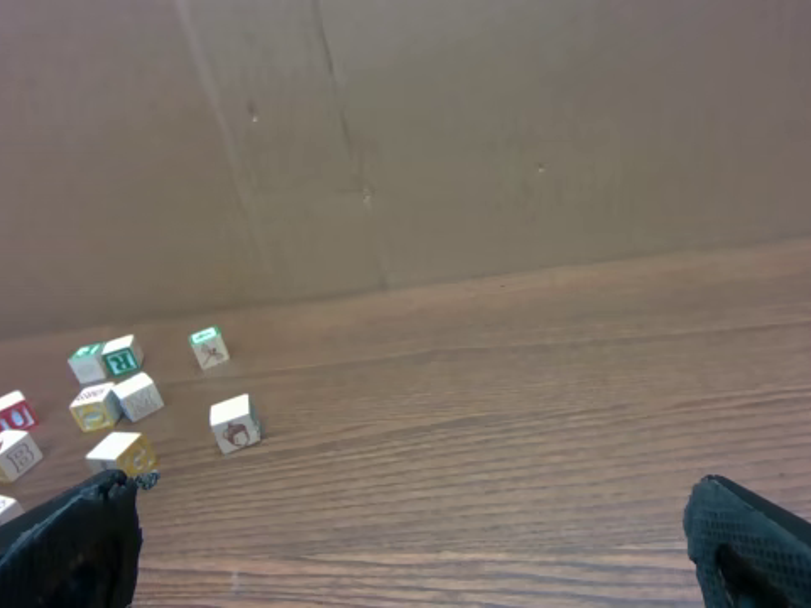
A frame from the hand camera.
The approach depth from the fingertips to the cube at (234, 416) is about 27.1 centimeters.
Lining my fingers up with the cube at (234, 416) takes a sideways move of 14.9 centimeters to the left.
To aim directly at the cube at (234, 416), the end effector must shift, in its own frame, down.
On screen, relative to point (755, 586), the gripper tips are higher.
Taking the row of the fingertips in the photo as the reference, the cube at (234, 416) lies above it.
